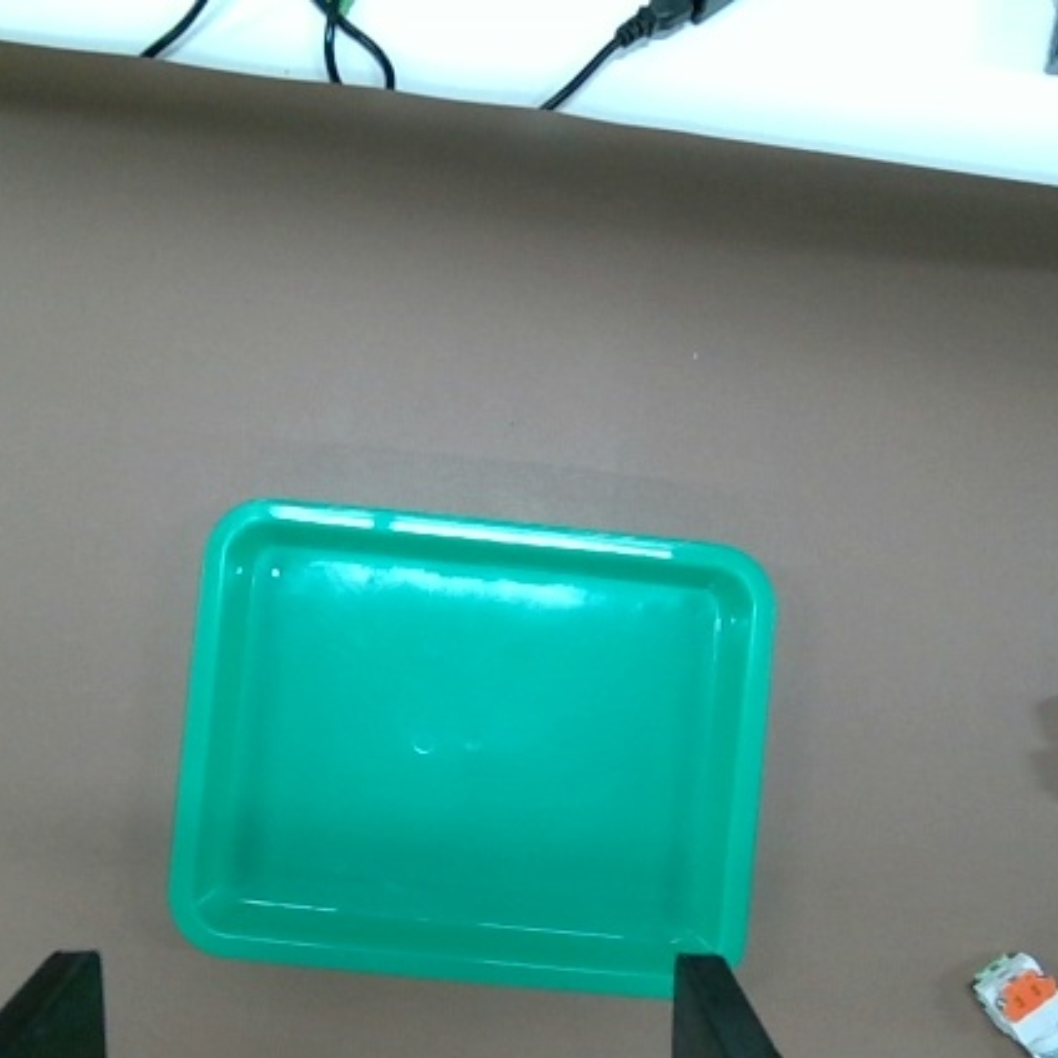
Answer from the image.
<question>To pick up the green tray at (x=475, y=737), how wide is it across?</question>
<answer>0.331 meters, roughly.</answer>
